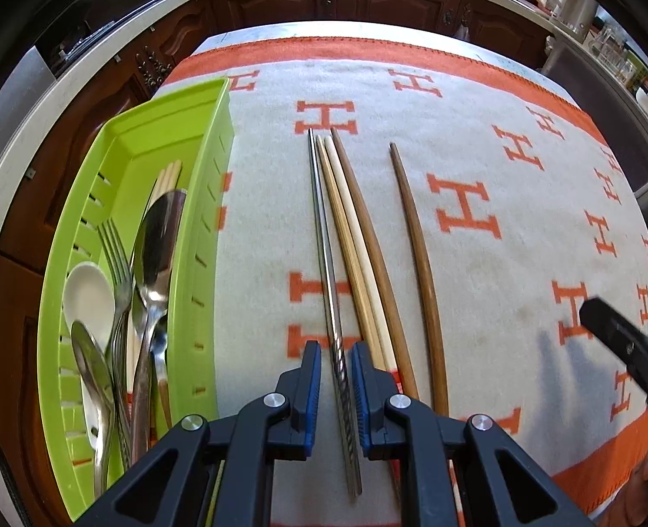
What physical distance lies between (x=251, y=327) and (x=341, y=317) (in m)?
0.047

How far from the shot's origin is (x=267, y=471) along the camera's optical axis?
0.055m

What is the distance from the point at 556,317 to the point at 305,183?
0.191 m

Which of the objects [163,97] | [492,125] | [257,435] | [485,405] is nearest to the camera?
[257,435]

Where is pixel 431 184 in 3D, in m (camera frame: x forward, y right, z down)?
(0.162, 0.070, -0.053)

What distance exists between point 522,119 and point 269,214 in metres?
0.282

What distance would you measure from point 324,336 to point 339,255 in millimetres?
44

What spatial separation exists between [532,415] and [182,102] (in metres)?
0.319

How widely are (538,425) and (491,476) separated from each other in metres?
0.124

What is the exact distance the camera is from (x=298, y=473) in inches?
4.10

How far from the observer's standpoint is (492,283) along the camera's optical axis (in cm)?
13.7

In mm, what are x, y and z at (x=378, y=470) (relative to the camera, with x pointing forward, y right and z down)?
(103, 27, 104)

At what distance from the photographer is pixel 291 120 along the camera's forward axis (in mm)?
185

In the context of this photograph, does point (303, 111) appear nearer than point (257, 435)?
No

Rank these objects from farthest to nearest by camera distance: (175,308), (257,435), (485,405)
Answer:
1. (485,405)
2. (175,308)
3. (257,435)

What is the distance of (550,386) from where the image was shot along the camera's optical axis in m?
0.112

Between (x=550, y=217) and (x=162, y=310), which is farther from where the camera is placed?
(x=550, y=217)

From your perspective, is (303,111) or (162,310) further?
(303,111)

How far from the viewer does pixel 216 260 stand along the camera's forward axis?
146 millimetres

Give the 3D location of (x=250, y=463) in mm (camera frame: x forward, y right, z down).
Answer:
(51, -19, 49)

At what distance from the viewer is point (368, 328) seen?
12.7 cm

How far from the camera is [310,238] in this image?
0.149m

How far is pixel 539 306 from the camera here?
131mm
